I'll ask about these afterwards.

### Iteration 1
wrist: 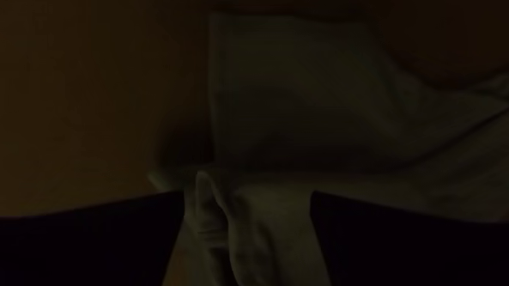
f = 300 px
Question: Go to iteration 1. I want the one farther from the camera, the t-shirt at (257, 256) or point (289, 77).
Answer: point (289, 77)


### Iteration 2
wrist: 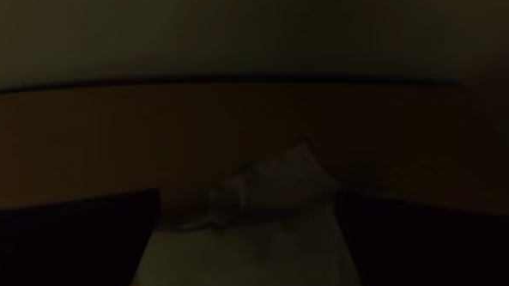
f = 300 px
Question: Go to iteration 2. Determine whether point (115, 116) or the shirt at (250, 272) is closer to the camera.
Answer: shirt at (250, 272)

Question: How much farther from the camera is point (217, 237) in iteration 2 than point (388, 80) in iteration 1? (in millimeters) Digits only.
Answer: 91

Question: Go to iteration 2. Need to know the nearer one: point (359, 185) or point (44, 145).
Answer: point (44, 145)

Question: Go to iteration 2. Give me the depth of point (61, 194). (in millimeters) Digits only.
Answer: 317

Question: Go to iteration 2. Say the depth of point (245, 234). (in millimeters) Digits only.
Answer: 354

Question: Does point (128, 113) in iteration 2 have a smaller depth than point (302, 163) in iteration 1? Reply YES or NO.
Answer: NO.

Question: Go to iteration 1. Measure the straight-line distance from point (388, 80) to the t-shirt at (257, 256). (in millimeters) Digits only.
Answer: 190

